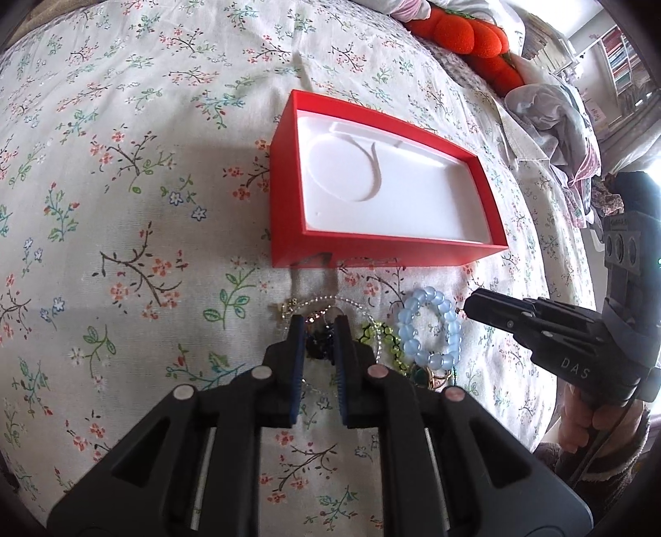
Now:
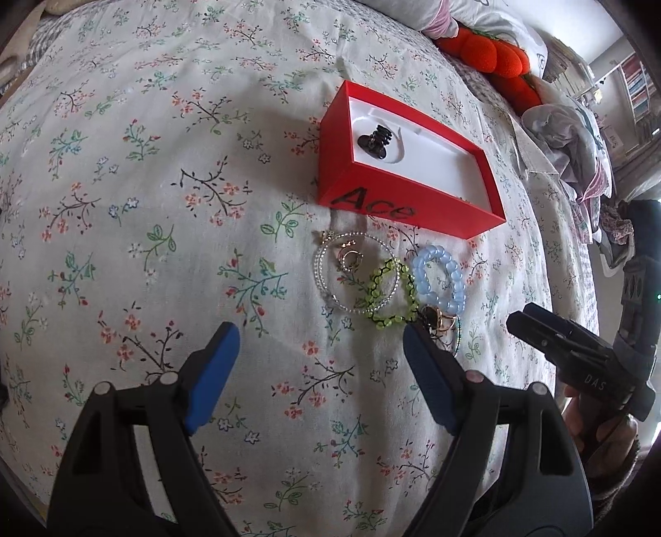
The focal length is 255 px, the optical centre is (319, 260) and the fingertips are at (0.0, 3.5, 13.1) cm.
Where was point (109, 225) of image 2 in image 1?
[46, 330]
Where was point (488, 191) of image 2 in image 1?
[485, 210]
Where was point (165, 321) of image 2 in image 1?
[127, 428]
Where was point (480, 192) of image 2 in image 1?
[477, 214]
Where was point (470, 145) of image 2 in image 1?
[461, 151]
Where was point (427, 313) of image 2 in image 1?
[417, 376]
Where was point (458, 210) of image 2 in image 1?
[451, 249]
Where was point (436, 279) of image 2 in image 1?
[427, 327]
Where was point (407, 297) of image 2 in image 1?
[392, 361]
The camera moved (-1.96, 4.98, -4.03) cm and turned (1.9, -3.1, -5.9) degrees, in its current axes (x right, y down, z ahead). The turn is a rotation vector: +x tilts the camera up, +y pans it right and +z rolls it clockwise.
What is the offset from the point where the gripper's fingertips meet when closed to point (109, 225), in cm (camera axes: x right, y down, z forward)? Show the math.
Same point in image 1: (46, 330)
Lens distortion: too large to triangulate
Depth ≈ 12.5 cm
Right of the camera ≈ -13.8 cm
Down from the camera ≈ -2.3 cm
From the fingertips = (right, down, depth) − fingertips = (-13.8, -2.3, 12.5) − (0.0, 3.5, 13.1) = (-13.8, -5.8, -0.6) cm
Would closing now pinch that exact spot? no
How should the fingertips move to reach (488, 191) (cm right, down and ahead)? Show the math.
Same point in image 1: (485, 210)
Lens distortion: too large to triangulate
Depth ≈ 21.9 cm
Right of the camera ≈ 17.9 cm
Down from the camera ≈ -7.3 cm
From the fingertips = (right, down, depth) − fingertips = (17.9, -7.3, 21.9) − (0.0, 3.5, 13.1) = (17.9, -10.8, 8.8) cm
Would closing now pinch that exact spot? no
